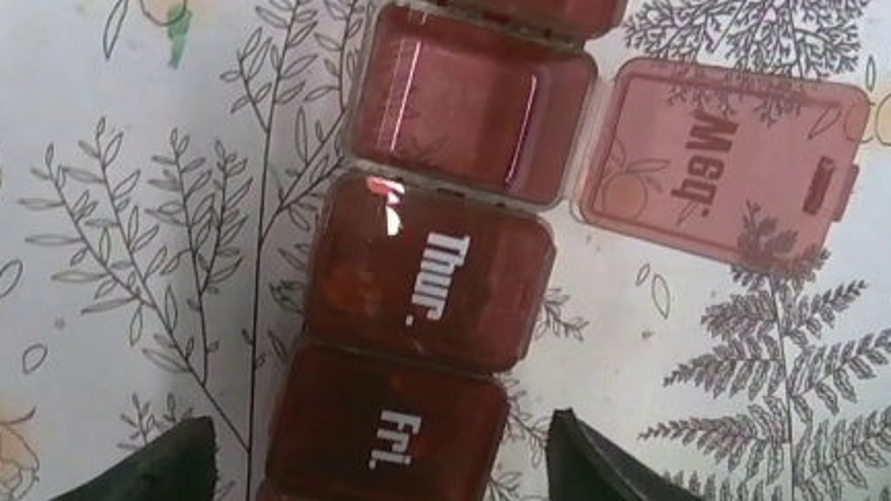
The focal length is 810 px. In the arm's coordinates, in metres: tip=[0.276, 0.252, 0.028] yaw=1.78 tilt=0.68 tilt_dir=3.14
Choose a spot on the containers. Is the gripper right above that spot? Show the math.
Containers: pixel (419, 271)
Where the gripper would land: (381, 434)
Gap right in the image ≈ 0.006 m
Gap up in the image ≈ 0.032 m
Image right, in the arm's axes = (cos(yaw), sin(yaw)) = (cos(1.78), sin(1.78)) = (-0.208, 0.978)
Image up, in the arm's axes = (-sin(yaw), cos(yaw)) = (-0.978, -0.208)
Move = gap right × image right + gap up × image up = 0.006 × (-0.208, 0.978) + 0.032 × (-0.978, -0.208) = (-0.033, -0.001) m
Goal = tip + move = (0.276, 0.252) + (-0.033, -0.001) = (0.243, 0.251) m
Distance to move = √((-0.033)² + (-0.001)²) = 0.033 m
Lined up (within 0.02 m)? 0.033 ≥ 0.02, so no
